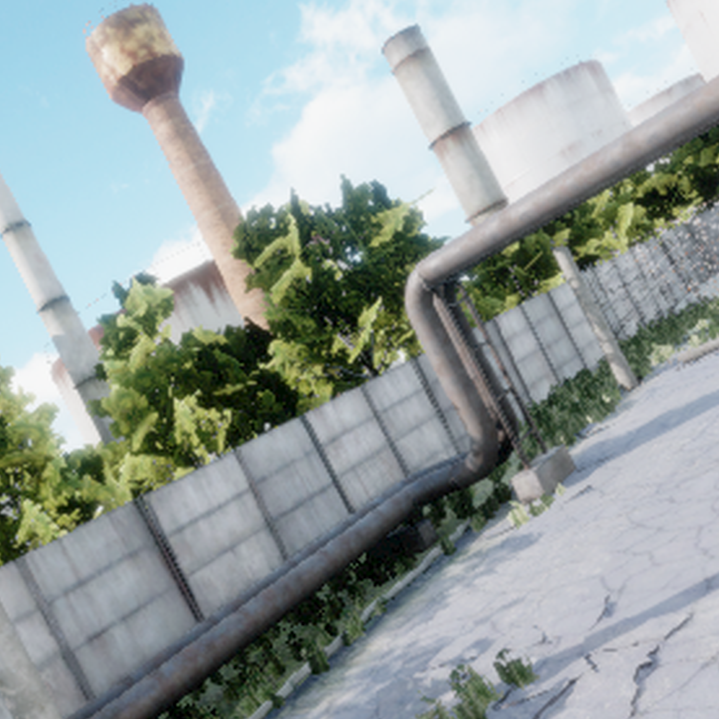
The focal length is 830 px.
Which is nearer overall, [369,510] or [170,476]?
[369,510]

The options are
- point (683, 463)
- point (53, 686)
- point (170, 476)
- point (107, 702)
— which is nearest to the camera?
point (107, 702)

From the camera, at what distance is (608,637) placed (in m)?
8.95

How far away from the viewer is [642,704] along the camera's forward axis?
734cm

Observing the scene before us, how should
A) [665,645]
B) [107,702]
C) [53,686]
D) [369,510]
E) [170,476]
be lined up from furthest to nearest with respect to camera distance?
[170,476] > [369,510] > [53,686] > [107,702] > [665,645]

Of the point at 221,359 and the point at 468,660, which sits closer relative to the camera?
the point at 468,660

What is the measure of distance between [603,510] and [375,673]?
5.07m

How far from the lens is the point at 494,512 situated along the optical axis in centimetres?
1781

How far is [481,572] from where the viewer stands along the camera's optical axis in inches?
543

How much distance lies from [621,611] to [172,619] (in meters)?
9.11

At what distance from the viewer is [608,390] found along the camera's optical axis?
24.5 metres

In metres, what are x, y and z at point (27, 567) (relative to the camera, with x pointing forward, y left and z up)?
(13.63, 5.82, -3.65)

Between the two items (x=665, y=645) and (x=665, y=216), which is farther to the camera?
(x=665, y=216)

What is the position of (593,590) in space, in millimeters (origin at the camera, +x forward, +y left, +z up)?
(10651, -2907, -2984)

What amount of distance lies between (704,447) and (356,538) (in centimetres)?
631

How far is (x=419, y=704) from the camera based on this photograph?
9431 millimetres

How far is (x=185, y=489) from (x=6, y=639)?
8.74 metres

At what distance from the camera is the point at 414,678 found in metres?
10.1

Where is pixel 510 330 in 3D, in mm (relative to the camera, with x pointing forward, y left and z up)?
(31336, -5294, 830)

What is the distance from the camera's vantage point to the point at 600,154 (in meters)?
15.0

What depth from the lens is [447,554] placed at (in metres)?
15.9

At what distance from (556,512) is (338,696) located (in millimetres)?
6080

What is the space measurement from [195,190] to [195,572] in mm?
63096
